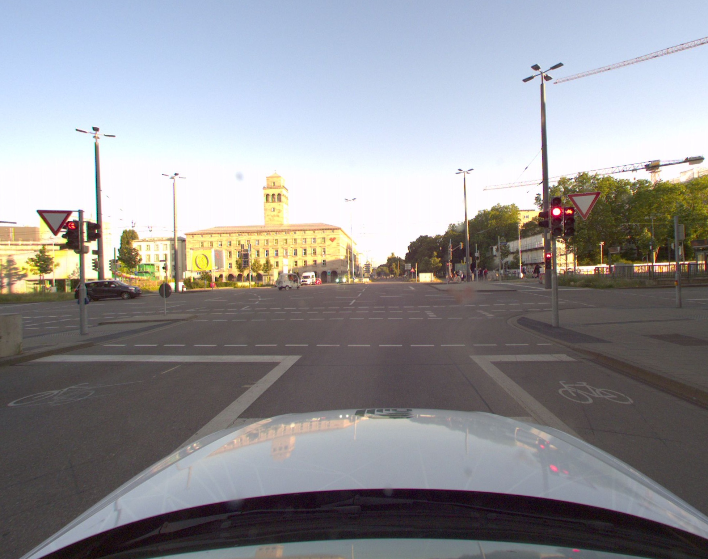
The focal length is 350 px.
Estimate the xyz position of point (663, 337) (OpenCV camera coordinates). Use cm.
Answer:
(700, 129, 744)

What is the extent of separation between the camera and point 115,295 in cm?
2961

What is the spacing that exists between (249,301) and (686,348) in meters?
20.8

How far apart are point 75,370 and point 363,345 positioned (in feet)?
16.8

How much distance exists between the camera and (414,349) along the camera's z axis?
7273 millimetres

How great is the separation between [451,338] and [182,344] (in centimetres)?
633

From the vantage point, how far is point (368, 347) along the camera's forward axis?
7.43 meters

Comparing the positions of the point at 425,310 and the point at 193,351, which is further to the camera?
the point at 425,310

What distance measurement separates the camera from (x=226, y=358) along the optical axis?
6.83 meters

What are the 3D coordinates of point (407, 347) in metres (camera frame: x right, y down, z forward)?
(1.16, 1.43, 7.38)

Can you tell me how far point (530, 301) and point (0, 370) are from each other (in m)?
17.4

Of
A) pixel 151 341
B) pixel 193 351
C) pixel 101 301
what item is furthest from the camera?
pixel 101 301

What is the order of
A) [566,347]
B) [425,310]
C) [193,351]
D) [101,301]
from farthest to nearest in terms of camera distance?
[101,301] → [425,310] → [193,351] → [566,347]

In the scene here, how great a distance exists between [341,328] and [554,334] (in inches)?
220

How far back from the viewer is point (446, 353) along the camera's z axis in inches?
266

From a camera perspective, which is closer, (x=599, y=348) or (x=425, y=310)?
(x=599, y=348)

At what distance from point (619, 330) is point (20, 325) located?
13044 mm

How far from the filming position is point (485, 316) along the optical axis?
12.2 metres

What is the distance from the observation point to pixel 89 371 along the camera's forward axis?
615 centimetres

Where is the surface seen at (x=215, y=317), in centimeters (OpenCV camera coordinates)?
(-531, 144, 1412)

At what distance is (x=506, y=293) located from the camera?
20738 mm

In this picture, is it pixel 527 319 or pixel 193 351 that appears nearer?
pixel 193 351

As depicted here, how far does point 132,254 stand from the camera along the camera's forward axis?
4495 cm
